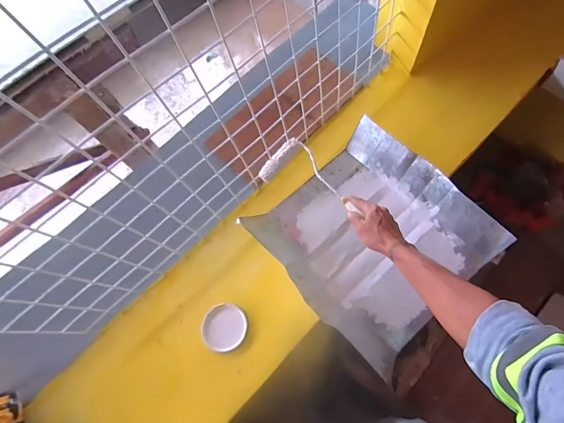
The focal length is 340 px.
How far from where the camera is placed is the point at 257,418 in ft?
3.71

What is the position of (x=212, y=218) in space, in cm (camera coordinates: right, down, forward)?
(-14.3, 1.4, 73.7)

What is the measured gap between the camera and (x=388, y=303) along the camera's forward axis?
0.68 metres

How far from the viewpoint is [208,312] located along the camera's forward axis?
0.72m

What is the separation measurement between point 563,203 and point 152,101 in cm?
202.4

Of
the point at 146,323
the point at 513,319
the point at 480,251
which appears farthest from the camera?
the point at 146,323

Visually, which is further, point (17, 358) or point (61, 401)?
point (17, 358)

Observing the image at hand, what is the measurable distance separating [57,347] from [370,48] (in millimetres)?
963

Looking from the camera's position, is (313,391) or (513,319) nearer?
(513,319)

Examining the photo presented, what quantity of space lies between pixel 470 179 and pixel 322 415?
3.681ft

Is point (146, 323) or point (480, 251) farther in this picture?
point (146, 323)

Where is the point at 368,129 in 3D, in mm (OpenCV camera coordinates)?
(193, -182, 728)

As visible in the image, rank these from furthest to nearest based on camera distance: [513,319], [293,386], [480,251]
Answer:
1. [293,386]
2. [480,251]
3. [513,319]

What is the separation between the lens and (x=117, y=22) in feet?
2.47

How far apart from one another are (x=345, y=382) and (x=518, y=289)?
31.96 inches

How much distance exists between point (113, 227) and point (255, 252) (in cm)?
30.2

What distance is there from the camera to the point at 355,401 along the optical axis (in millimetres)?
1186

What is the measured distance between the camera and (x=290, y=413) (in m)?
1.17

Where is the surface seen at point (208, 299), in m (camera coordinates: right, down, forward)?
(-0.154, 0.189, 0.744)

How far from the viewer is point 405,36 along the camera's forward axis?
0.75 meters

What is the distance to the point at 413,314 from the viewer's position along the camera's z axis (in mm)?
669

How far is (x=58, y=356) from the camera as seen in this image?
0.82 meters

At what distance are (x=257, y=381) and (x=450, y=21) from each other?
3.644 ft
